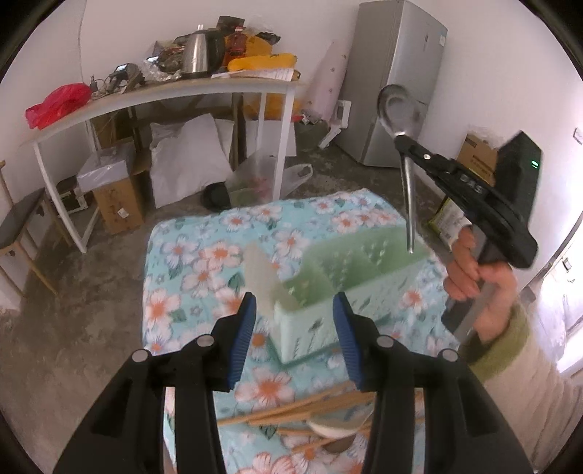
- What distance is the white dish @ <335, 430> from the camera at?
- 0.172 m
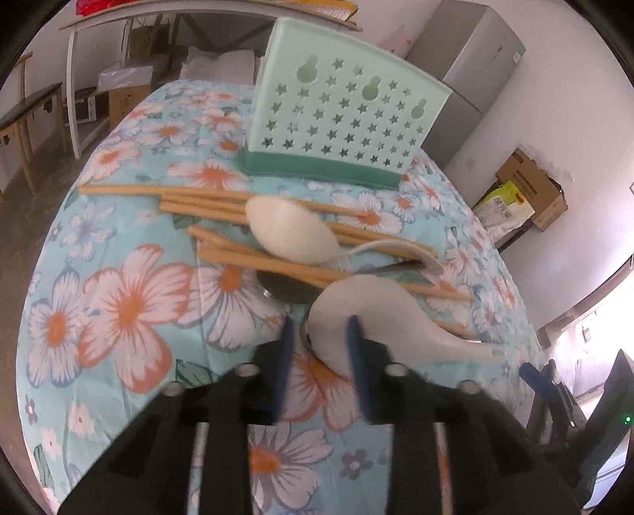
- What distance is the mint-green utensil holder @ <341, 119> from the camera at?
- 0.179 m
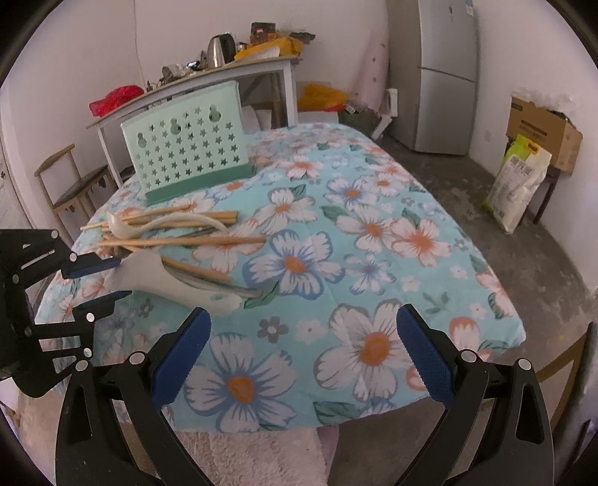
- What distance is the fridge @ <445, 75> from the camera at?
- 1.146 m
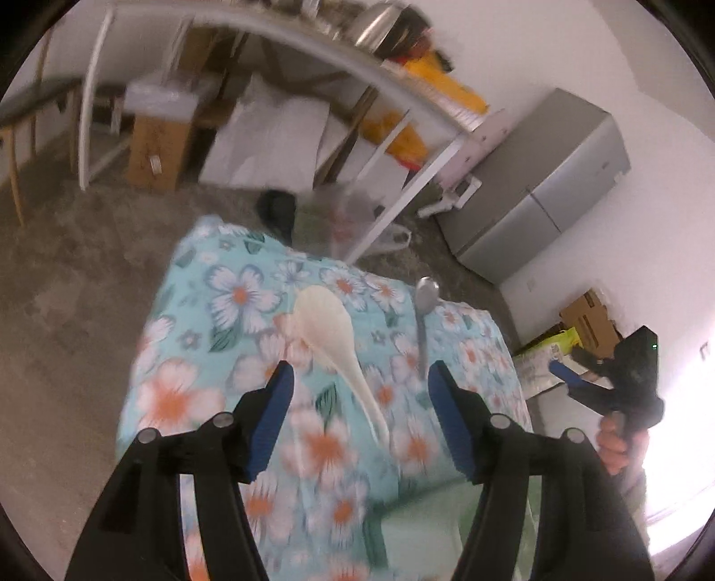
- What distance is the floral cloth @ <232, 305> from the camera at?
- 0.220 m
